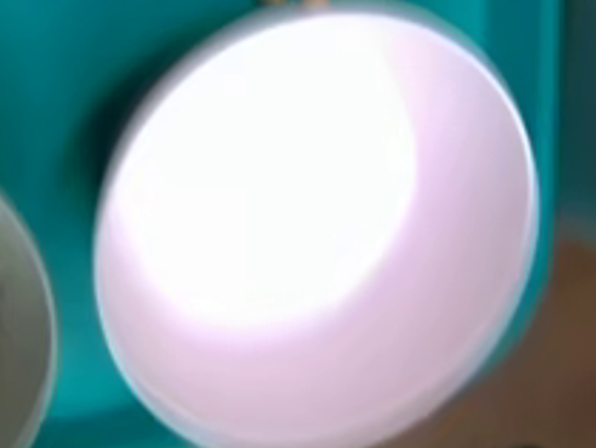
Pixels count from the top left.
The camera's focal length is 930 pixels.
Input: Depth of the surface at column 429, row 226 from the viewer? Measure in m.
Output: 0.279 metres
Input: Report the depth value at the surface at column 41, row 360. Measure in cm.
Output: 22.7 centimetres
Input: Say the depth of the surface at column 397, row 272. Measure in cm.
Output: 28.5 centimetres
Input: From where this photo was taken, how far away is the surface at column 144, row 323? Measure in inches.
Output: 9.7 inches
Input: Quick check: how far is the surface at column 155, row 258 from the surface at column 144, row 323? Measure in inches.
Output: 0.8 inches
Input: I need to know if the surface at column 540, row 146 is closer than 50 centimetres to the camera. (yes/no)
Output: yes
